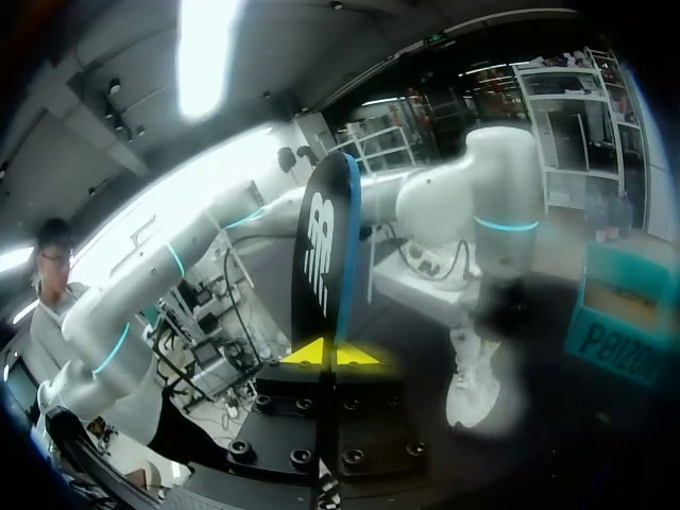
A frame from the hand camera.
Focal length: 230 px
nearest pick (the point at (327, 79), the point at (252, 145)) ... the point at (327, 79)
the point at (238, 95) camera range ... 3.16 m
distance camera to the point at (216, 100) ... 2.90 m
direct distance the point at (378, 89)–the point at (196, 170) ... 4.13 m
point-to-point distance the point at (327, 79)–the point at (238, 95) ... 1.75 m
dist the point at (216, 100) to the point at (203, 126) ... 0.77 m
